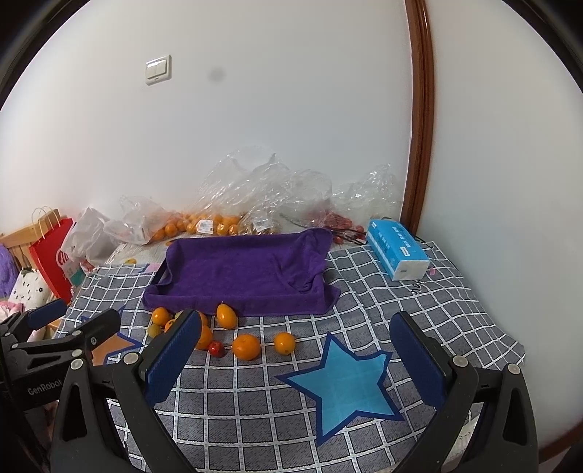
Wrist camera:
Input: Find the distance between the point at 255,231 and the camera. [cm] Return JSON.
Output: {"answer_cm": 56.9}
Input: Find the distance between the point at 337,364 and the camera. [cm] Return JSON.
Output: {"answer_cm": 28.3}
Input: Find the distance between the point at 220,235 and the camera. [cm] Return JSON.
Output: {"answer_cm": 52.0}
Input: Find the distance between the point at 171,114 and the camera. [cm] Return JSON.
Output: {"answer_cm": 49.5}
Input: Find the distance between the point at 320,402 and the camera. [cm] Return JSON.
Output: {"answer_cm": 23.5}
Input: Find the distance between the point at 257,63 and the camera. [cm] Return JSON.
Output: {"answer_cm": 45.2}
